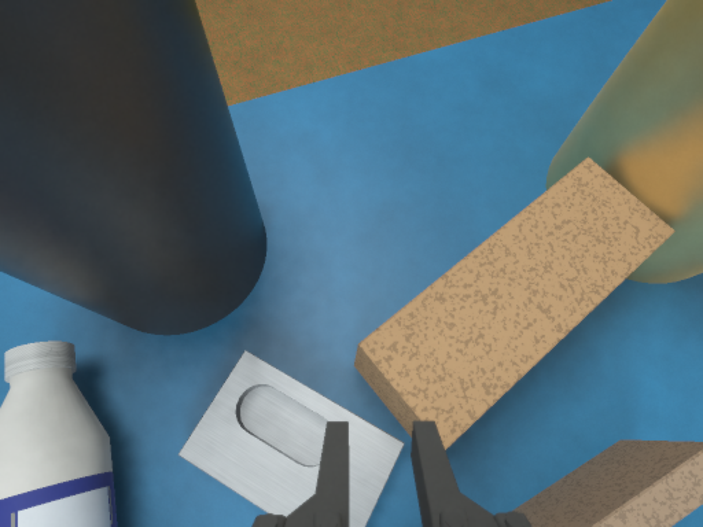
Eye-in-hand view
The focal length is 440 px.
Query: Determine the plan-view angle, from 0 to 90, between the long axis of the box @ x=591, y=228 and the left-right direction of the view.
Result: Approx. 39°.
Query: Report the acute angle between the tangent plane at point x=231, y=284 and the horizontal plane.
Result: Approx. 89°.
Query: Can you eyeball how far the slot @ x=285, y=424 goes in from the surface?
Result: Approx. 1 centimeter.
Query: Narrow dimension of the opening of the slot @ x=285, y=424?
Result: Approx. 3 centimeters.
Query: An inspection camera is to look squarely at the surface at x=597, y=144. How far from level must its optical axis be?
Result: Approx. 1°.
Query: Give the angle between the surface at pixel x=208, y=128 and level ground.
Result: Approx. 88°.
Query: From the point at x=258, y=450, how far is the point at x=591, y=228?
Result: Approx. 20 centimeters.
